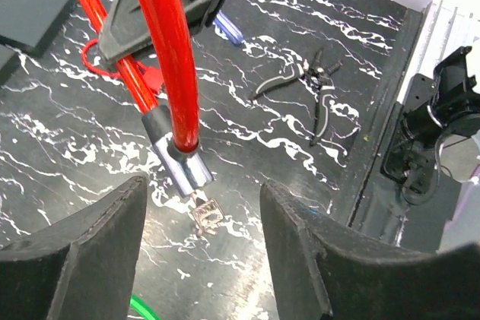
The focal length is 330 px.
[request] Along the approach direction, how far is the small silver key at <206, 214> past the fingertips? Use a full sentence.
[reply] The approach depth from the fingertips to the small silver key at <206, 214> is about 12.1 centimeters.
